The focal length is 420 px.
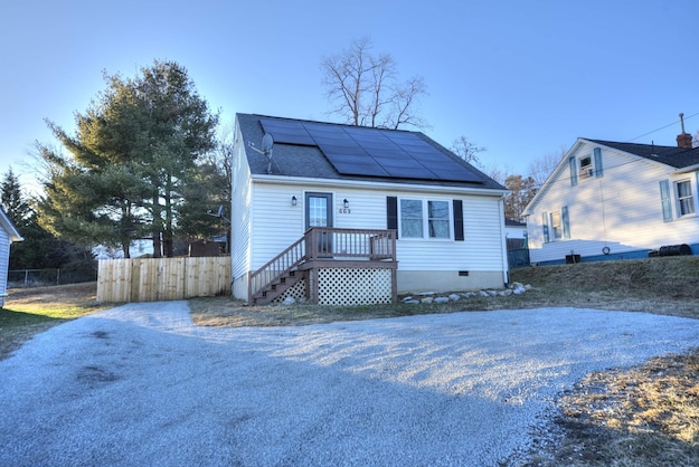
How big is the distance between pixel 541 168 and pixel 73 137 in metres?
33.8

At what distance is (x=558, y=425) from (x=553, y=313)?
5.93 metres

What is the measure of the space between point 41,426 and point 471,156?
2923cm

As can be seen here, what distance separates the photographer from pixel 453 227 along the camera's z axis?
42.6 feet

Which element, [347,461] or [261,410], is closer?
[347,461]

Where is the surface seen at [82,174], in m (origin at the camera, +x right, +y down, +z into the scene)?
(-11.89, -2.61, 18.70)

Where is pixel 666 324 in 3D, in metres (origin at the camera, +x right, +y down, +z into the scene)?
(4.98, 1.43, 6.68)

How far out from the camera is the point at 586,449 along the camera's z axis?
2.60 m

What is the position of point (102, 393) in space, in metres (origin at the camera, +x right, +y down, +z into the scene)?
(-2.18, 1.42, 3.71)

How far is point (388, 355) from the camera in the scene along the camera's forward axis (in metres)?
4.92

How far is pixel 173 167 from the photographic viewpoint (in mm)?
19058

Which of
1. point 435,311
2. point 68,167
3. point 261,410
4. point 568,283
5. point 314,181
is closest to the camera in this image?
point 261,410

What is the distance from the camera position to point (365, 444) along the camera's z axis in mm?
2762

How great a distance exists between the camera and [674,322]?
684 cm

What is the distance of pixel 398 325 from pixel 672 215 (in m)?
12.9

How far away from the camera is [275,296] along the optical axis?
10.7 m

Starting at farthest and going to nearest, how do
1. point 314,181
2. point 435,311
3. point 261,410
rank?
1. point 314,181
2. point 435,311
3. point 261,410

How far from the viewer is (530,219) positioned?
70.8 ft

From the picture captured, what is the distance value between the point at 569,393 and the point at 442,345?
195 centimetres

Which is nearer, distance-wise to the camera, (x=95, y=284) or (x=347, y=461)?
(x=347, y=461)

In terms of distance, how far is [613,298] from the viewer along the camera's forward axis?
10.4 m

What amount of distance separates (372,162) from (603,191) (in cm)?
1061

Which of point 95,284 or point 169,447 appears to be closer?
point 169,447
